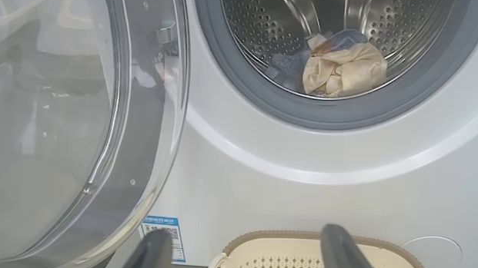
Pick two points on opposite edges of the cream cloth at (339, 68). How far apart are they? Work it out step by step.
True size ≈ 11.3 cm
Edge pixels: (306, 63), (385, 75)
Apparent size = √((385 - 306)² + (75 - 63)²) = 80 px
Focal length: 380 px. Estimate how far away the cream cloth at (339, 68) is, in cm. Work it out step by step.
Distance from the camera = focal length · true size / apparent size = 380 · 11.3 / 80 = 53.7 cm
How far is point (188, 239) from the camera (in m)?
0.614
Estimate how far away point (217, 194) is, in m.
0.550
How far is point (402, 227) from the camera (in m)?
0.548
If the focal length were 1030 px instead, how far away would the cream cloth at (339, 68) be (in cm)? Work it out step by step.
Distance from the camera = focal length · true size / apparent size = 1030 · 11.3 / 80 = 145.5 cm
